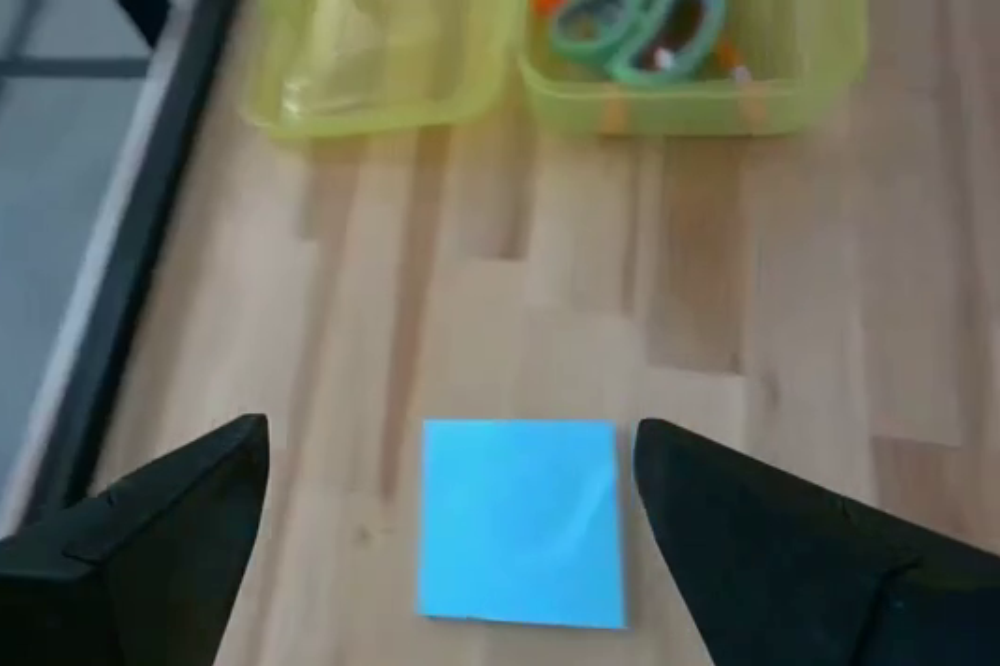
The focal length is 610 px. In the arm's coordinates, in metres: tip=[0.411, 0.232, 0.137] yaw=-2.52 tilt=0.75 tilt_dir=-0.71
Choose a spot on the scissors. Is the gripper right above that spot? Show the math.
Scissors: at (645, 40)
Where the gripper would land: (517, 517)
Error right in the picture ≈ 0.076 m
Error up in the picture ≈ 0.214 m
Picture right, in the arm's axes = (cos(yaw), sin(yaw)) = (cos(-2.52), sin(-2.52)) = (-0.813, -0.582)
Picture up, in the arm's axes = (-sin(yaw), cos(yaw)) = (0.582, -0.813)
Move = error right × picture right + error up × picture up = 0.076 × (-0.813, -0.582) + 0.214 × (0.582, -0.813) = (0.063, -0.218) m
Target = tip + move = (0.411, 0.232) + (0.063, -0.218) = (0.474, 0.014) m
Distance to move = √(0.063² + (-0.218)²) = 0.227 m
Lined up (within 0.02 m)? 0.227 ≥ 0.02, so no
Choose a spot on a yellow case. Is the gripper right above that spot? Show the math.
Yellow case: at (371, 66)
Where the gripper would land: (517, 517)
Error right in the picture ≈ -0.059 m
Error up in the picture ≈ 0.233 m
Picture right, in the arm's axes = (cos(yaw), sin(yaw)) = (cos(-2.52), sin(-2.52)) = (-0.813, -0.582)
Picture up, in the arm's axes = (-sin(yaw), cos(yaw)) = (0.582, -0.813)
Move = error right × picture right + error up × picture up = -0.059 × (-0.813, -0.582) + 0.233 × (0.582, -0.813) = (0.184, -0.155) m
Target = tip + move = (0.411, 0.232) + (0.184, -0.155) = (0.595, 0.077) m
Distance to move = √(0.184² + (-0.155)²) = 0.241 m
Lined up (within 0.02 m)? 0.241 ≥ 0.02, so no
